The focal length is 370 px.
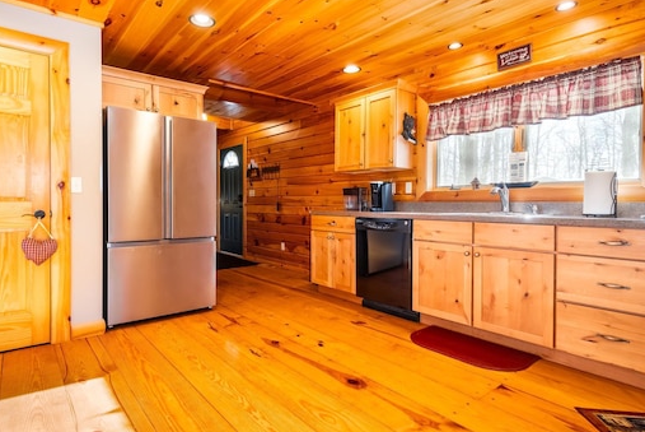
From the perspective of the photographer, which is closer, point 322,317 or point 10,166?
point 10,166

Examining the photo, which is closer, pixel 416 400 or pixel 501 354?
pixel 416 400

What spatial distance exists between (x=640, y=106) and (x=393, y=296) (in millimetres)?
2245

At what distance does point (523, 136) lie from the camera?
10.5 ft

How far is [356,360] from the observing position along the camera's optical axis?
2425 millimetres

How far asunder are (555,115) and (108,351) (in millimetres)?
3675

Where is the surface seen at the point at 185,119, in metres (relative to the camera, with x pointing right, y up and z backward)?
(-1.20, 0.84, -3.08)

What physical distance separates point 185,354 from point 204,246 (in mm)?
1095

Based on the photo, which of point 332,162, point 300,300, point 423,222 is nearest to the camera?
point 423,222

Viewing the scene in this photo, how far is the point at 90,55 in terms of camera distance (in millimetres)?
2574

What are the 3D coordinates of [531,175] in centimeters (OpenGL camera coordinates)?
(172, 35, -314)

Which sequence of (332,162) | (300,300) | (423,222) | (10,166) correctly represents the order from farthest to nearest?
(332,162) > (300,300) > (423,222) > (10,166)

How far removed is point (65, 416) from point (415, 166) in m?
3.41

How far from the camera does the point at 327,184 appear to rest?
15.7 ft

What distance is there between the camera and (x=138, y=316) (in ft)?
9.51

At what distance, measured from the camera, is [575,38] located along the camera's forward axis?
2791 millimetres

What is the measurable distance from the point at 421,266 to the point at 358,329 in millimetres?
731

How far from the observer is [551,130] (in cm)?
306

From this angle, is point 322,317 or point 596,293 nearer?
point 596,293

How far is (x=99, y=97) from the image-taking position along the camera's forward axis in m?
2.63

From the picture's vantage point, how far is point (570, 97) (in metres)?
2.84

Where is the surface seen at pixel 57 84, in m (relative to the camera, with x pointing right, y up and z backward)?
(-1.89, 0.93, -2.44)

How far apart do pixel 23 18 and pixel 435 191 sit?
3.66 meters
